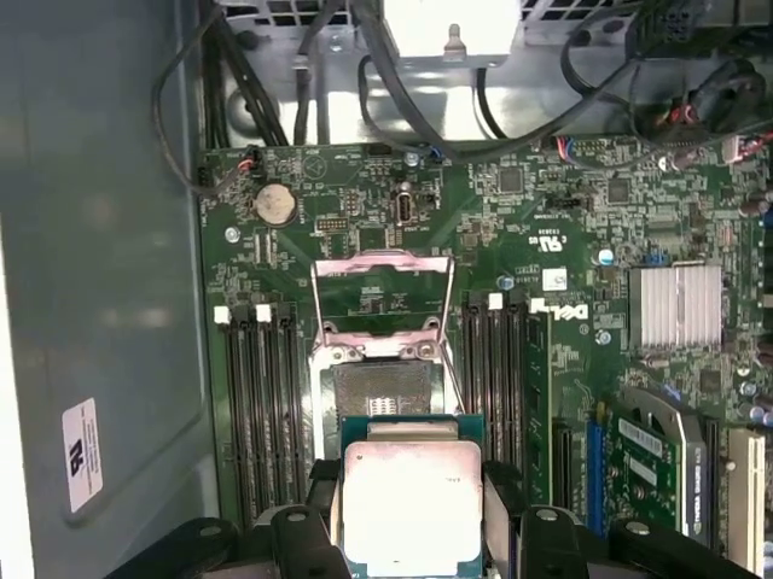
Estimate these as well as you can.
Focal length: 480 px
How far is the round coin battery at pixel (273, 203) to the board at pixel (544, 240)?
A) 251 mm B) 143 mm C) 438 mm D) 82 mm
B) 143 mm
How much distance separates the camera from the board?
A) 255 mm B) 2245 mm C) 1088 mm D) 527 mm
A) 255 mm
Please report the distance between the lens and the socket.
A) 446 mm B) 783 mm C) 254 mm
C) 254 mm
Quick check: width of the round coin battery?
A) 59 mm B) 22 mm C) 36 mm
B) 22 mm
